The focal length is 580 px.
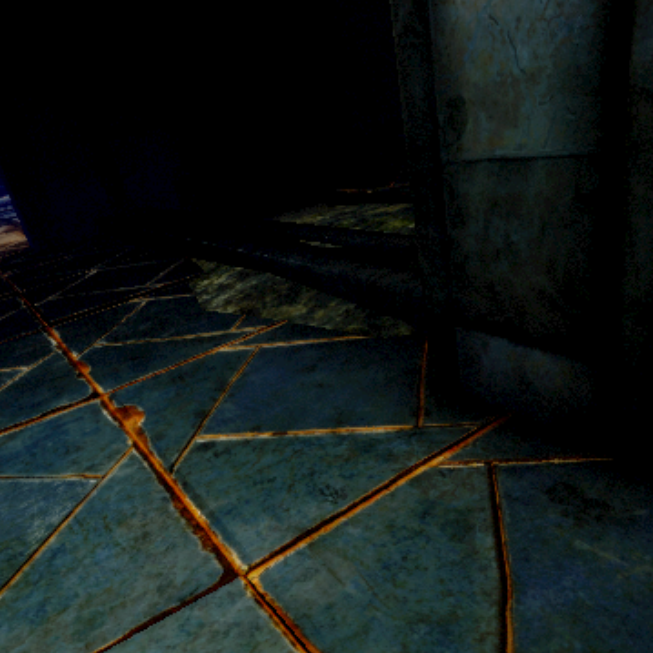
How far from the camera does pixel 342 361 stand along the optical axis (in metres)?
1.80

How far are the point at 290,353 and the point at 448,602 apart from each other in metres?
1.17

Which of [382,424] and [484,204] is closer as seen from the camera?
[484,204]

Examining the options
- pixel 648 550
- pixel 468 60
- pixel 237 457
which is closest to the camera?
pixel 648 550

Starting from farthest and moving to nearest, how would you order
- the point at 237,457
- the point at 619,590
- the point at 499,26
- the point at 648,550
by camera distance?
the point at 237,457 > the point at 499,26 > the point at 648,550 > the point at 619,590

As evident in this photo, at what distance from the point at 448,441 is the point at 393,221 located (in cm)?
186

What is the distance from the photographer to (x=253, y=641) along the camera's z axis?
82 cm

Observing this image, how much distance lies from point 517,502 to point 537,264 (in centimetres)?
46

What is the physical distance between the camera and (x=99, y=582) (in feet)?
3.41

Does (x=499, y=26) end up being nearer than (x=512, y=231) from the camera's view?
Yes

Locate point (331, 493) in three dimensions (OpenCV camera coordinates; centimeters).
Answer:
(1, 35, 116)

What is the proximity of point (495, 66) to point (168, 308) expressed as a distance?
1.97m

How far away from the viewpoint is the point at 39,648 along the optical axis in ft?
2.98

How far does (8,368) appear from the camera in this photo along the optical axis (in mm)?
2356

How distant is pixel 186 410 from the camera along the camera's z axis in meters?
1.67

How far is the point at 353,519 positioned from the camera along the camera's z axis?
3.56 feet

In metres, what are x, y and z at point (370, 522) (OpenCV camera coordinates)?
(0.08, 0.38, 1.07)

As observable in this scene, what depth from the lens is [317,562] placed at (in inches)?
39.0

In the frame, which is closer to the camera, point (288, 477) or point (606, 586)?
point (606, 586)

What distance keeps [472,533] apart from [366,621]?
26 centimetres

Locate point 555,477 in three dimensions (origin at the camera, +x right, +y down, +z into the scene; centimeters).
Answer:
(44, 29, 109)

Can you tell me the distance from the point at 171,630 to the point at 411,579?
1.31ft

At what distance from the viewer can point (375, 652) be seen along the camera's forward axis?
790 millimetres
